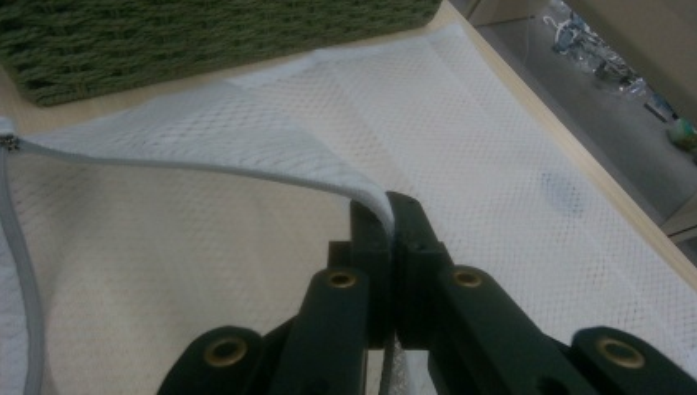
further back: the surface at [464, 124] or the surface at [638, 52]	The surface at [638, 52]
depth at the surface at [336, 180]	0.104 m
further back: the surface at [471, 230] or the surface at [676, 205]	The surface at [676, 205]
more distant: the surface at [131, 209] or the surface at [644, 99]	The surface at [644, 99]
